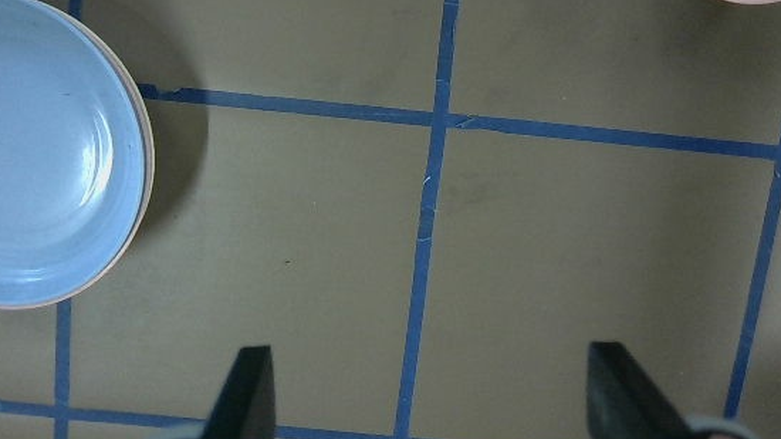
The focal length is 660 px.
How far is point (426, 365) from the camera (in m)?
0.467
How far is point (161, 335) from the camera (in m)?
0.465
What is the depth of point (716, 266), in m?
0.457
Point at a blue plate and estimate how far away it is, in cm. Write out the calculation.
Location: (37, 139)
Endpoints: (36, 2), (36, 304)
Size in the image = 304 - 2 = 302 px
Actual size ≈ 19.2 cm
Depth = focal length · actual size / size in the image = 660 · 19.2 / 302 = 42.0 cm
